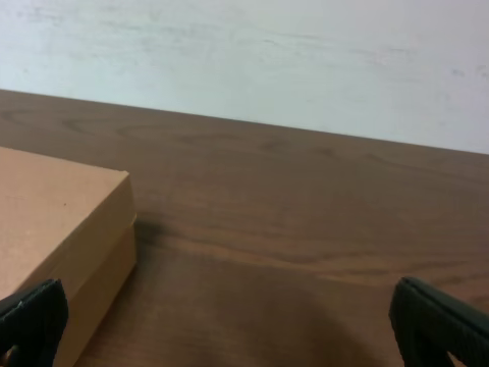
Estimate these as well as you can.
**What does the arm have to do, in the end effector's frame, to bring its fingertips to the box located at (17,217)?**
0.122 metres left, 0.029 metres down, 0.095 metres forward.

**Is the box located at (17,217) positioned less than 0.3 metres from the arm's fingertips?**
Yep.

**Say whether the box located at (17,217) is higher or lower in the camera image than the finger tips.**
Higher.

